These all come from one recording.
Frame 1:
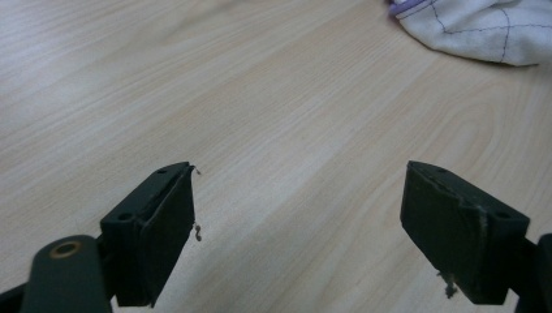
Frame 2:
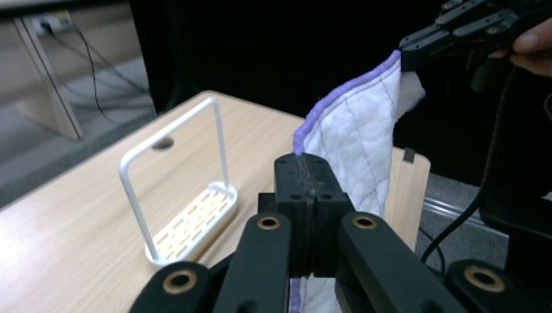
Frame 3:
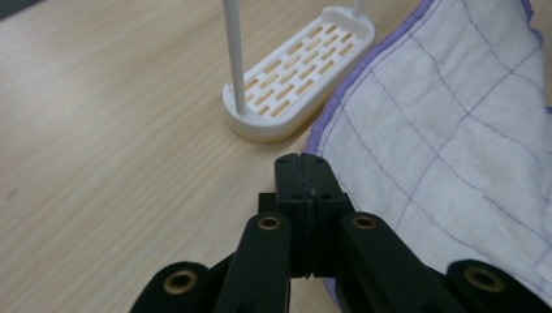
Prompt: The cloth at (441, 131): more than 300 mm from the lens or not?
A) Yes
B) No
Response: B) No

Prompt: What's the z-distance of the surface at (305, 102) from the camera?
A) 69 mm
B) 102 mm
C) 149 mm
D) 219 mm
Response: D) 219 mm

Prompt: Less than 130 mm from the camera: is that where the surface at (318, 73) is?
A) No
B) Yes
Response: A) No

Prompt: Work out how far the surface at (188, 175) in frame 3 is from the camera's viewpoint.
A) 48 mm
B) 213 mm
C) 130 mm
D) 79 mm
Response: B) 213 mm

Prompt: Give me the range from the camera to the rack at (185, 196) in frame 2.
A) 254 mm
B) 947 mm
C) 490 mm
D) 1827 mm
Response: C) 490 mm

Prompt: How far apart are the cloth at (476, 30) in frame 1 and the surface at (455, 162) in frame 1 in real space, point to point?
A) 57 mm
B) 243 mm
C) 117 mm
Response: C) 117 mm

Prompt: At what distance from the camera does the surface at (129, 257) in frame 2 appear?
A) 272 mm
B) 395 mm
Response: B) 395 mm

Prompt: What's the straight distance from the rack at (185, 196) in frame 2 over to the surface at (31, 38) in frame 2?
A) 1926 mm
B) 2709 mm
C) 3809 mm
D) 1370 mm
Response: D) 1370 mm

